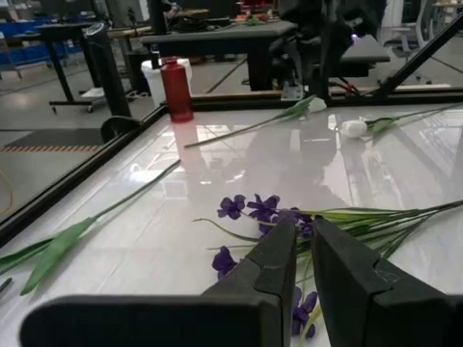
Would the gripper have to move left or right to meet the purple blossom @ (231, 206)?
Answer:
left
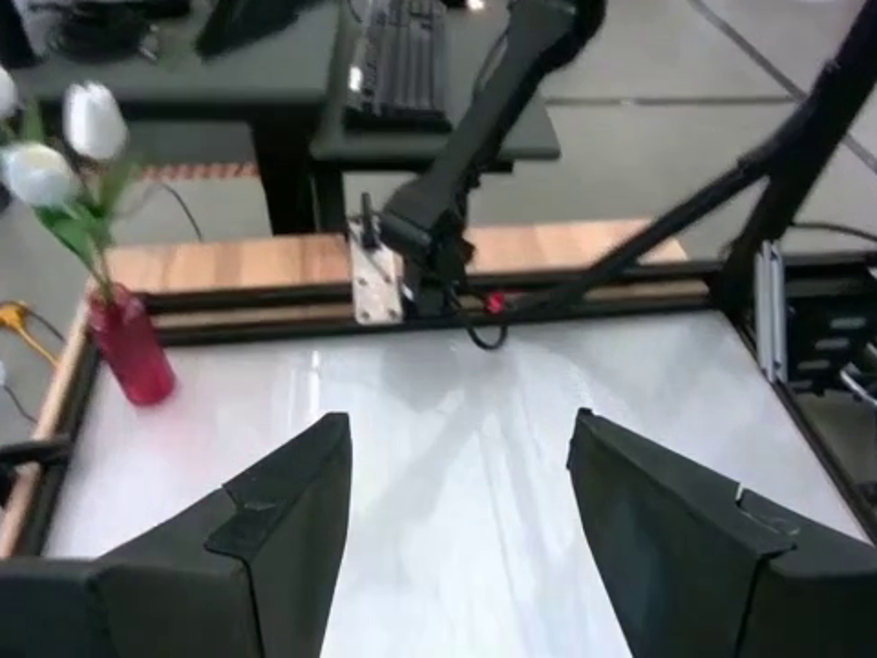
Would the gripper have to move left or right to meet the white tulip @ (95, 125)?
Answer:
left
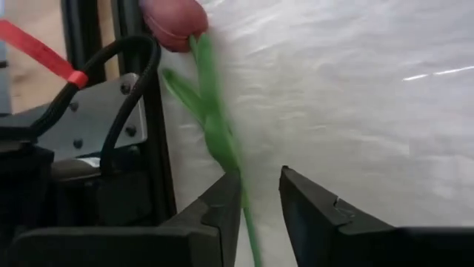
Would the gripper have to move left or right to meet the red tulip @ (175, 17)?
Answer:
left
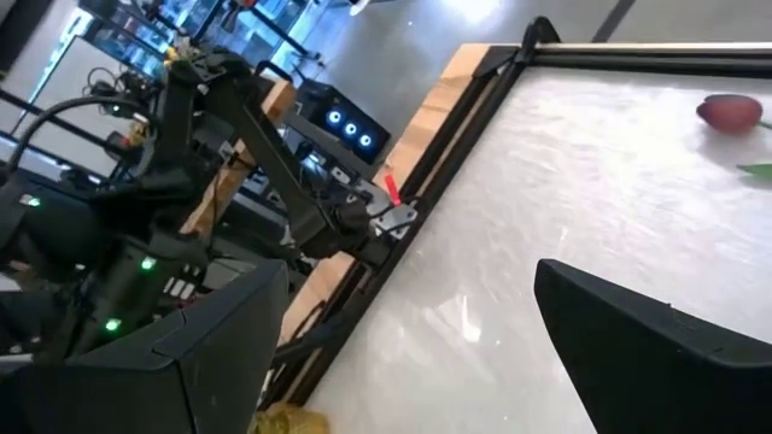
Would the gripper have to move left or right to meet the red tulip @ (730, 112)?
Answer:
right
